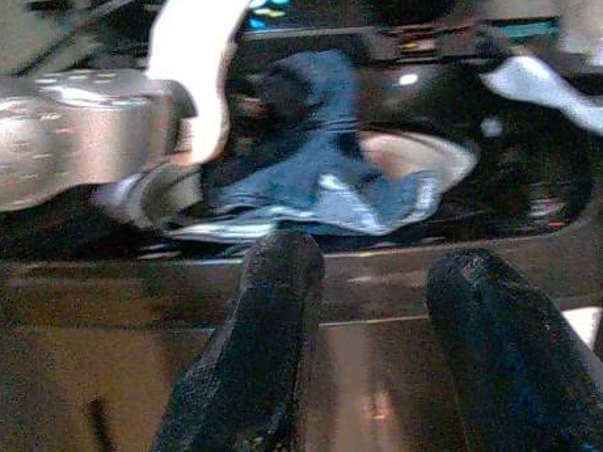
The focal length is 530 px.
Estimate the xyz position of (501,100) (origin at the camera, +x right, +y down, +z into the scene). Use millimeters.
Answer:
(193, -122, 497)

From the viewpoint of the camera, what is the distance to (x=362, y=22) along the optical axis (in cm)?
61.8

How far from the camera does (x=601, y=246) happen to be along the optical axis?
1.119 feet

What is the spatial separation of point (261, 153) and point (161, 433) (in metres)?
0.38

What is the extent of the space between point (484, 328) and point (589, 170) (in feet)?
1.13

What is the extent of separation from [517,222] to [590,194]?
0.05m

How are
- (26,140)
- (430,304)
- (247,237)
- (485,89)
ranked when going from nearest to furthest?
(430,304), (26,140), (247,237), (485,89)

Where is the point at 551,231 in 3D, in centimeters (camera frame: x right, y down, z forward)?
(16.6, 0.4, 33.9)

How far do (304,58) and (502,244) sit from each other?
0.24m

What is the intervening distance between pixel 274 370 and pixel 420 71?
0.62 m

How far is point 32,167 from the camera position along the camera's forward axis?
0.840ft

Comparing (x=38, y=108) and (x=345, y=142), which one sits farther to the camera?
(x=345, y=142)

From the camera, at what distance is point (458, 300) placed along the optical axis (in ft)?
0.27

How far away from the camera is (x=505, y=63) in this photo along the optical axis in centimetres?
51.0

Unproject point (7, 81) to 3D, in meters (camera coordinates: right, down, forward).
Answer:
(-0.138, -0.068, 0.258)

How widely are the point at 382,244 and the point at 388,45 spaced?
0.35m

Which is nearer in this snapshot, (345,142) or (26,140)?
(26,140)

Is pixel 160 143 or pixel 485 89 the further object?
pixel 485 89

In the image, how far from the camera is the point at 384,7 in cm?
60.1

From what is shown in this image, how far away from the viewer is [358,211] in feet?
1.28

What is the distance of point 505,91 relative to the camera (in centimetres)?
48.7

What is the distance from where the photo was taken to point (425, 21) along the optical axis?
0.60m

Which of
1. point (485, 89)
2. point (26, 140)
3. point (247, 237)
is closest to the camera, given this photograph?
point (26, 140)
